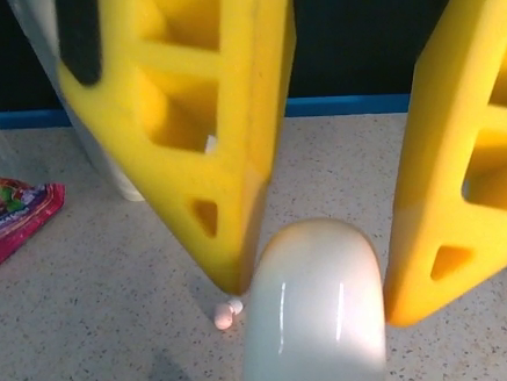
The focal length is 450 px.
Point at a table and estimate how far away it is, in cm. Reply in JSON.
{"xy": [48, 343], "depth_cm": 34.3}
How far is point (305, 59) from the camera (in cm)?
60.1
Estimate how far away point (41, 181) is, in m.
0.517
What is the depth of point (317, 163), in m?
0.493
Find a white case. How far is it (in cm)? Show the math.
Pixel: (316, 329)
Edge pixels: (244, 369), (385, 369)
Size in the image = 385 - 244 = 141 px
True size ~ 1.9 cm
Depth = focal length * true size / size in the image = 450 * 1.9 / 141 = 6.1 cm
